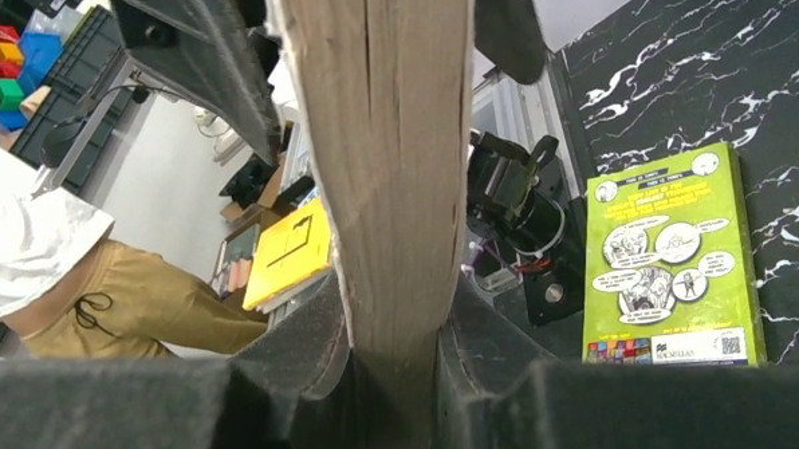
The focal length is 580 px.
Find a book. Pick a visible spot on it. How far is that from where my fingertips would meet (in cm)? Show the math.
Where the fingertips would meet: pixel (376, 250), depth ≈ 14.9 cm
Book: pixel (672, 315), depth ≈ 44.9 cm
Forward = object depth - fingertip depth = 44.9 - 14.9 = 30.0 cm
Right of the fingertips ≈ 21.4 cm
Down from the fingertips ≈ 8.7 cm
Straight-line distance = √(forward² + right² + down²) = √(30.0² + 21.4² + 8.7²) = 37.9 cm
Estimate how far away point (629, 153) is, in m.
0.596
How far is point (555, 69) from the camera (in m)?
0.759
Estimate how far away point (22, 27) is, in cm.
283.0
